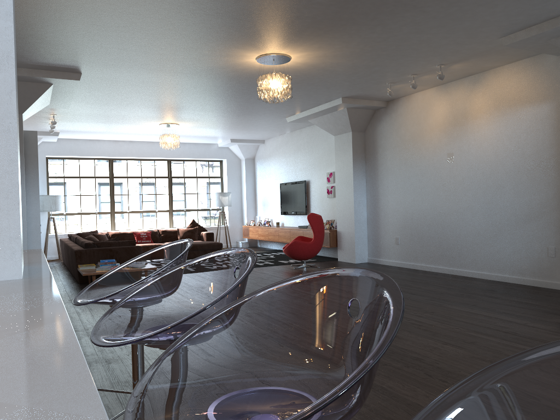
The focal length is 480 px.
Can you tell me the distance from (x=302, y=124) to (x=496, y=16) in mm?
6424

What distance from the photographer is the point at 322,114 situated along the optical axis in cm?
934

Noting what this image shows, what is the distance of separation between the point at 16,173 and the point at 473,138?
21.3ft

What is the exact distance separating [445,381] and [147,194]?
37.2 ft

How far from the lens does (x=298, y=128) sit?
37.8 ft

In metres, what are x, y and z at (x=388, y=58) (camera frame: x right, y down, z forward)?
(1.38, -1.93, 6.20)

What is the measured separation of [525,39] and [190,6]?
11.9ft

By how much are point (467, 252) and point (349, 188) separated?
111 inches

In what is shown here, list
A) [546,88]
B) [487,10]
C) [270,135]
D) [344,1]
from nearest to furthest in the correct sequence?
1. [344,1]
2. [487,10]
3. [546,88]
4. [270,135]

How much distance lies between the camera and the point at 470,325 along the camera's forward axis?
447 centimetres

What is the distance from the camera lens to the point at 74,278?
27.9 feet

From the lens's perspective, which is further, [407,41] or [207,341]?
[407,41]

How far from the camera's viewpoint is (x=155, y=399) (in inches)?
34.7

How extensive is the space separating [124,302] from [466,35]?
202 inches

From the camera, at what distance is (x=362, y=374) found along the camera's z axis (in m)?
0.65

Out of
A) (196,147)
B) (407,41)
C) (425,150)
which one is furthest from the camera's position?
(196,147)

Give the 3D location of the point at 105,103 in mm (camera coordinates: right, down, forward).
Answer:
(-2974, -1816, 8281)

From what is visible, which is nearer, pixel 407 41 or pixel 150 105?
pixel 407 41

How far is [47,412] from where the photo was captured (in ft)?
2.30

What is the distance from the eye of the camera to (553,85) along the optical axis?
6.06 meters

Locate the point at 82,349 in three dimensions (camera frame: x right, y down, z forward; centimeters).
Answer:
(-165, 117, 407)

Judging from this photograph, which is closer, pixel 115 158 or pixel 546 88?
pixel 546 88

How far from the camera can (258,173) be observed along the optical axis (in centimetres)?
1384
